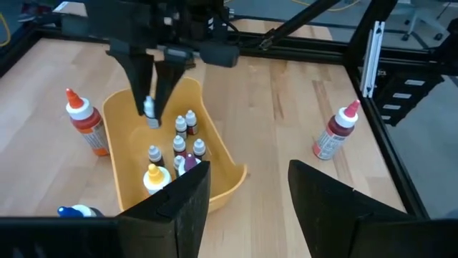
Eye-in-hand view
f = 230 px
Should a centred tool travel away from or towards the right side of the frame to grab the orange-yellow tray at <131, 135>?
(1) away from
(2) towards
1

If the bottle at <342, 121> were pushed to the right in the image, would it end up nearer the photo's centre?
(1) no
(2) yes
1

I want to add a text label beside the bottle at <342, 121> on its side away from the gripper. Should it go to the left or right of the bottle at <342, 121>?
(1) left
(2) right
2

